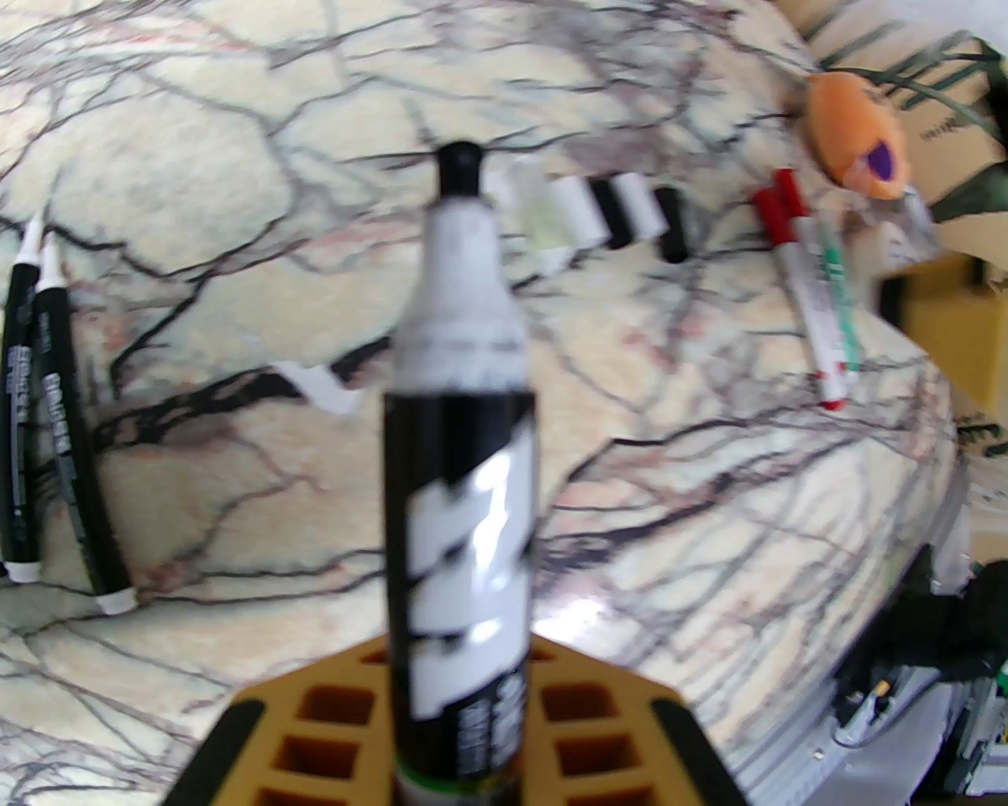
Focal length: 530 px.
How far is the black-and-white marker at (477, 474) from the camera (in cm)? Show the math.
Real size: about 1.2 cm
Opposite edges: (384, 474), (536, 474)
Apparent size = 536 - 384 = 152 px
Distance = focal length * real size / apparent size = 530 * 1.2 / 152 = 4.2 cm
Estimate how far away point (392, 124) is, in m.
0.20
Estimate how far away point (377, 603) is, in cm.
16.9
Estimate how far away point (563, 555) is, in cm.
19.4
